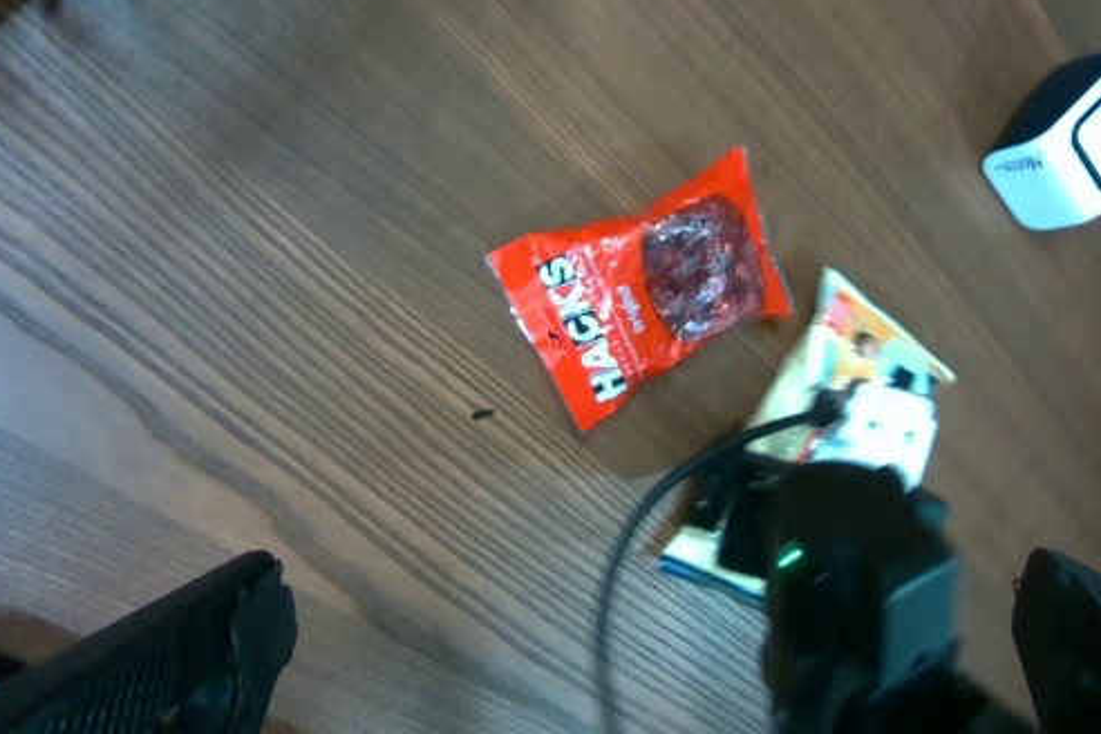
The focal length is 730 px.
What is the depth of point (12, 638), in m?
0.325
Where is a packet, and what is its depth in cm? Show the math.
Position in the image: (632, 285)
Edge pixels: (533, 344), (763, 229)
Apparent size = √((763 − 533)² + (344 − 229)²) = 257 px
Actual size ≈ 15.5 cm
Depth = focal length × actual size / apparent size = 730 × 15.5 / 257 = 44.0 cm
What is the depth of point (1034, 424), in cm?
62.3
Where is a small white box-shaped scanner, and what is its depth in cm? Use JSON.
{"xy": [1097, 121], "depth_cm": 51.8}
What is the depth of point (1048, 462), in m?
0.637
